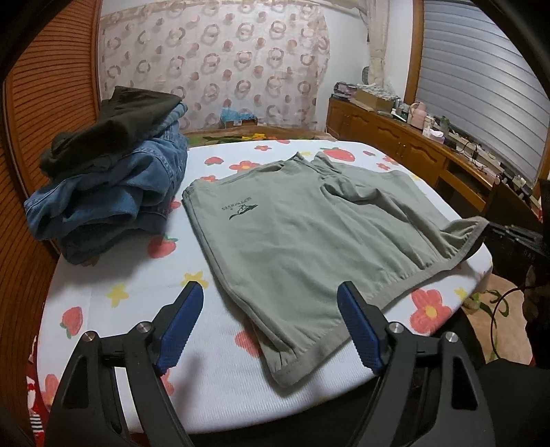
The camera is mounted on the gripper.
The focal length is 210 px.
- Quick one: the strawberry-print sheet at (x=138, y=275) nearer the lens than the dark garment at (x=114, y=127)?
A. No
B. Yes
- A
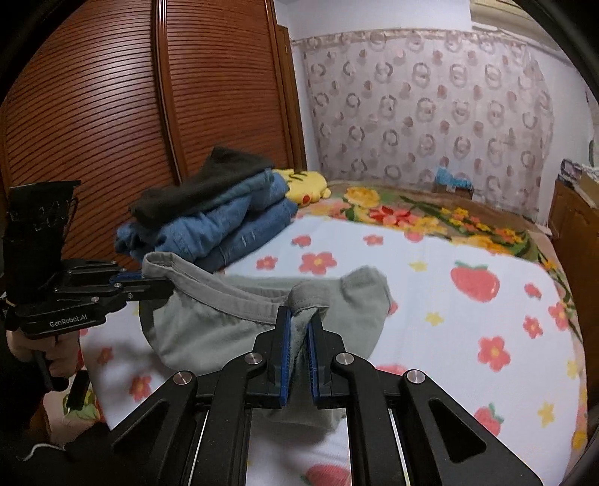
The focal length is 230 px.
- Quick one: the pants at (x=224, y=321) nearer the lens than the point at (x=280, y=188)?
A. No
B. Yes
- B
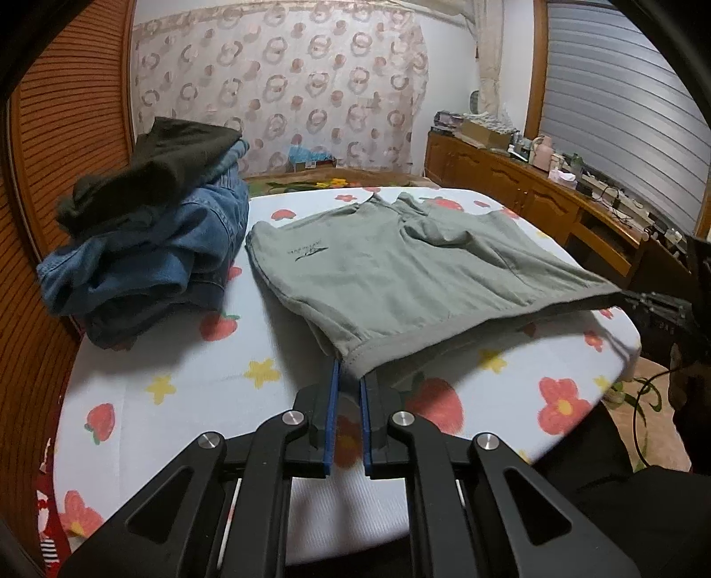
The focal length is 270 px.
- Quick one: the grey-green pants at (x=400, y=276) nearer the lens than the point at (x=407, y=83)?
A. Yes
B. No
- A
